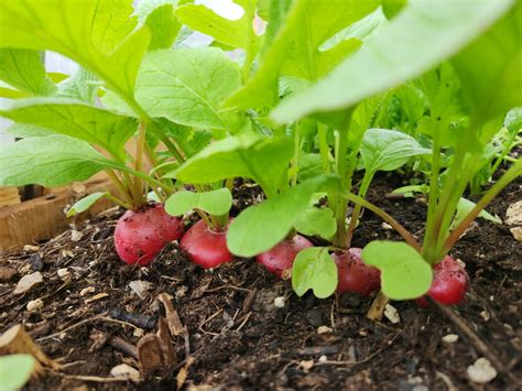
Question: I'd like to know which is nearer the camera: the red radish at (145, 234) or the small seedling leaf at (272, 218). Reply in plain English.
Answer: Looks like the small seedling leaf.

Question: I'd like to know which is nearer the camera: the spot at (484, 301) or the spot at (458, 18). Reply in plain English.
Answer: Looks like the spot at (458, 18).

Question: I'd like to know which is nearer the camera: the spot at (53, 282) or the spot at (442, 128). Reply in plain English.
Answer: Looks like the spot at (442, 128).

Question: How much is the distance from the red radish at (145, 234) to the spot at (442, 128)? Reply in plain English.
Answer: About 157 mm.

